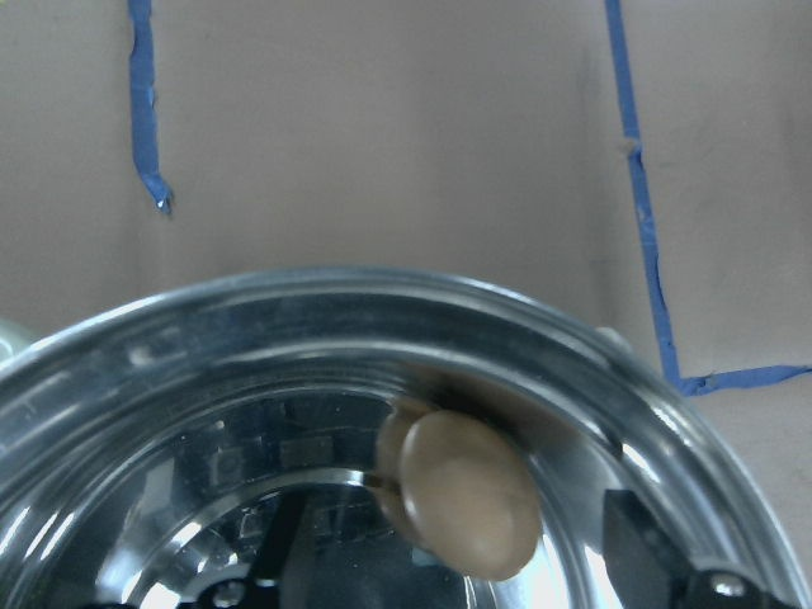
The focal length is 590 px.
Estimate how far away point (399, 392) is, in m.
0.188
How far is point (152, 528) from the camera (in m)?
0.188
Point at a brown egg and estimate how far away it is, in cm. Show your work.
Pixel: (466, 482)
Edges: (406, 437), (532, 555)
Size in the image = sqrt((532 - 406)^2 + (555 - 437)^2) = 173 px
Real size: about 5.4 cm
Distance from the camera = focal length * real size / size in the image = 590 * 5.4 / 173 = 18.4 cm
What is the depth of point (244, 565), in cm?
19.9
